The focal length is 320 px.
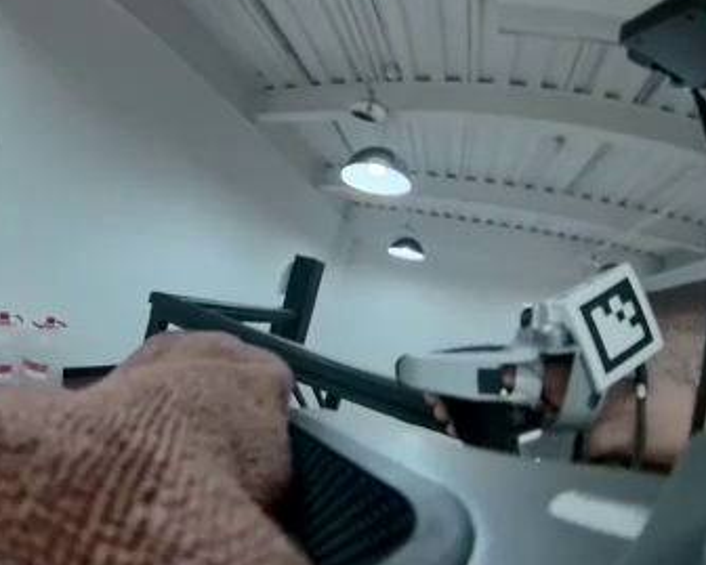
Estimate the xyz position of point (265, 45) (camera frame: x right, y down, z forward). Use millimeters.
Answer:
(-565, -1819, 1967)

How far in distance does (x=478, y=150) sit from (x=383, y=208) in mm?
2376

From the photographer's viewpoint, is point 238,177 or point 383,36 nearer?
point 383,36

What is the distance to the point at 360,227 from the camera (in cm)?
538.5

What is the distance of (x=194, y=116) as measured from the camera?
1984mm

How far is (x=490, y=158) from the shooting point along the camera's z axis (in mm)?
3181

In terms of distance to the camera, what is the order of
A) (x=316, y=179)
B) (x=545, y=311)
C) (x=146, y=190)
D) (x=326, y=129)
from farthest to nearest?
(x=316, y=179) → (x=326, y=129) → (x=146, y=190) → (x=545, y=311)

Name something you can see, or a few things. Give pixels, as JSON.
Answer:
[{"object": "cloth", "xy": [76, 477]}]

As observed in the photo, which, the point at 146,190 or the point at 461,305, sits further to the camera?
the point at 461,305

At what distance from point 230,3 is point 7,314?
2.416 metres

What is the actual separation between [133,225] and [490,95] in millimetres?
2681

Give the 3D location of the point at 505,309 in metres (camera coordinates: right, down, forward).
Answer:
(2.292, 0.423, 4.818)

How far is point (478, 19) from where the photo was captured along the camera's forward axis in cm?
152.4

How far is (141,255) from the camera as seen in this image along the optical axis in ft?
6.093

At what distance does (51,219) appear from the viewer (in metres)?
1.208

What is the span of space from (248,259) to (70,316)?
5.965 feet

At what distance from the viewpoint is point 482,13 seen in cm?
147.4

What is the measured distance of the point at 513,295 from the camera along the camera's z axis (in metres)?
4.825
